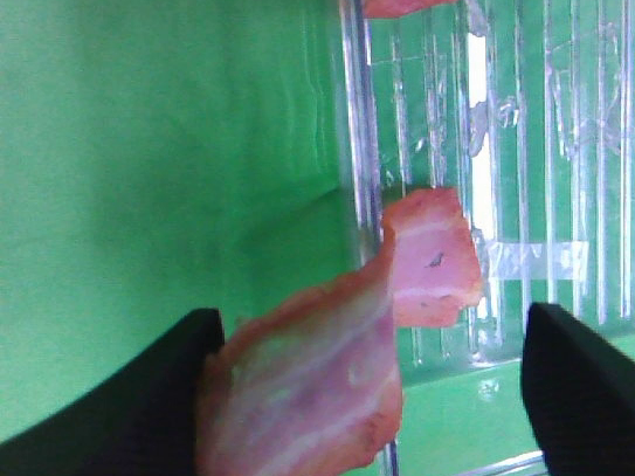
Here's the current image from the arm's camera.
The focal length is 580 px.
Tell me the sideways offset of the bacon located at (x=299, y=395) relative to the end effector. Tell me briefly. About 1.3 centimeters to the left, I think.
Estimate the distance between the camera and the bacon located at (x=299, y=395). Tell me briefly. 10.7 centimeters from the camera.
